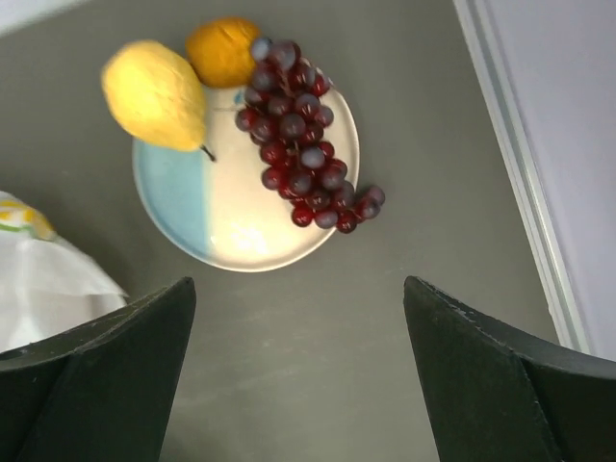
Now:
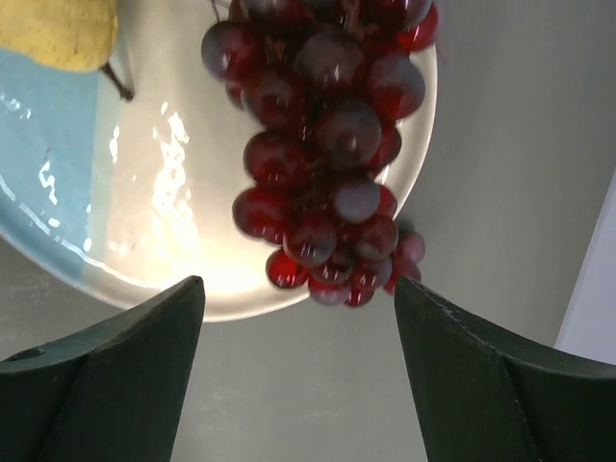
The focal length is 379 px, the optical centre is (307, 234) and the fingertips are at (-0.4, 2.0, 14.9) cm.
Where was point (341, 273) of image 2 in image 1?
[322, 200]
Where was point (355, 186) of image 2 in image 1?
[308, 149]
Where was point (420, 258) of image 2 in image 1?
[383, 199]
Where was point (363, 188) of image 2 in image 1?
[312, 149]
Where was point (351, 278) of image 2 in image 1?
[332, 205]
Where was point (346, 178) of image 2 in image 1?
[303, 147]
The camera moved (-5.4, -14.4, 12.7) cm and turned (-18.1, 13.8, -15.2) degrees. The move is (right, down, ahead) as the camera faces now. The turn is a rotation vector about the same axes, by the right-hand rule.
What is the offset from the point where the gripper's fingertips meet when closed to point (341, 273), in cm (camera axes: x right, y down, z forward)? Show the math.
Same point in image 1: (322, 200)
Lens distortion: small
With the camera's turn undone = (322, 200) rotated by (18.1, -13.8, 15.2) degrees = (254, 63)
Shift in y = 63 - 273 = -210 px
Pixels from centre = 63 - 234 = -171 px
Depth = (focal length × move down - pixels from centre × move ahead) / shift = (379 × (-14.4) - (-171) × 12.7) / (-210) = (-5457.6 - (-2171.7)) / (-210) = -3285.9 / (-210) = 15.6 cm
Right of the camera = (x - centre x) × depth / focal length = (341 - 307) × 15.6 / 379 = 1.4 cm
Down from the camera = (y - centre y) × depth / focal length = (273 - 234) × 15.6 / 379 = 1.6 cm
Offset = (right, down, depth) - fingertips = (1.4, 1.6, 15.6) - (-0.4, 2.0, 14.9) = (1.8, -0.4, 0.7) cm
Would closing now pinch that exact spot? maybe
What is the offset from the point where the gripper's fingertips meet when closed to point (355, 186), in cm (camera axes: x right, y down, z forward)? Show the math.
Same point in image 1: (308, 149)
Lens distortion: small
With the camera's turn undone = (308, 149) rotated by (18.1, -13.8, 15.2) degrees = (253, -4)
Shift in y = -4 - 186 = -190 px
Pixels from centre = -4 - 234 = -238 px
Depth = (focal length × move down - pixels from centre × move ahead) / shift = (379 × (-14.4) - (-238) × 12.7) / (-190) = (-5457.6 - (-3022.6)) / (-190) = -2435 / (-190) = 12.8 cm
Right of the camera = (x - centre x) × depth / focal length = (355 - 307) × 12.8 / 379 = 1.6 cm
Down from the camera = (y - centre y) × depth / focal length = (186 - 234) × 12.8 / 379 = -1.6 cm
Offset = (right, down, depth) - fingertips = (1.6, -1.6, 12.8) - (-0.4, 2.0, 14.9) = (2.0, -3.6, -2.1) cm
Would closing now pinch that exact spot? no
